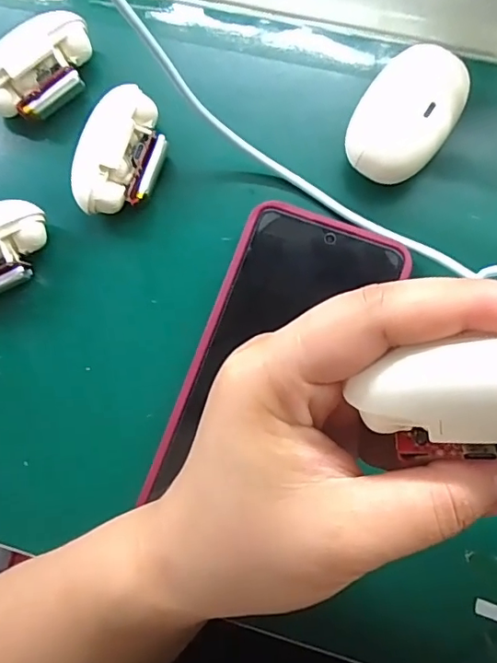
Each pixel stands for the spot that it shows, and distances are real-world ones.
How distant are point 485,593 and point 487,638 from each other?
0.02m

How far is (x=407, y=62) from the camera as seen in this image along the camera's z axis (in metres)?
0.25

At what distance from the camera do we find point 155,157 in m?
0.26

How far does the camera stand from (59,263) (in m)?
0.28

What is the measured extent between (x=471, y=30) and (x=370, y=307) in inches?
8.77

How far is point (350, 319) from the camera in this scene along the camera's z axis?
5.25 inches

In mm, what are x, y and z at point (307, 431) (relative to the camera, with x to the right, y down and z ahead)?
(16, 28, 147)

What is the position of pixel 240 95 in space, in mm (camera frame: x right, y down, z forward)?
(-4, -124, 277)

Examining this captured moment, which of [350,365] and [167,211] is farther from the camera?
[167,211]

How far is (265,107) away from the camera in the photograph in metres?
0.28

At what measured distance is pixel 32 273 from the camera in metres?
0.27

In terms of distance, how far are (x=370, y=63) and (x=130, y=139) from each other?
13.1 centimetres

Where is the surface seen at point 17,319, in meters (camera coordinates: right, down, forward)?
(-0.121, -0.006, 0.275)

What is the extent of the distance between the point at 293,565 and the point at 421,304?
0.249 ft

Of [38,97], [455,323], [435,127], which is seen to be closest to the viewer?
[455,323]

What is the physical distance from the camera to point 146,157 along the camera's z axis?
0.850 feet

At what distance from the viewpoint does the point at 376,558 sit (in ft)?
0.45

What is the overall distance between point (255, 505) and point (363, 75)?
231 millimetres

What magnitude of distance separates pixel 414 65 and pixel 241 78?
8.8 centimetres

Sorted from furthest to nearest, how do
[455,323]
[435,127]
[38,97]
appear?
[38,97] > [435,127] > [455,323]

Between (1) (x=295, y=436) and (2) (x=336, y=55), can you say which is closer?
(1) (x=295, y=436)

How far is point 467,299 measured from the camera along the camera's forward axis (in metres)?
0.13

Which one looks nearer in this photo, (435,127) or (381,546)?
(381,546)
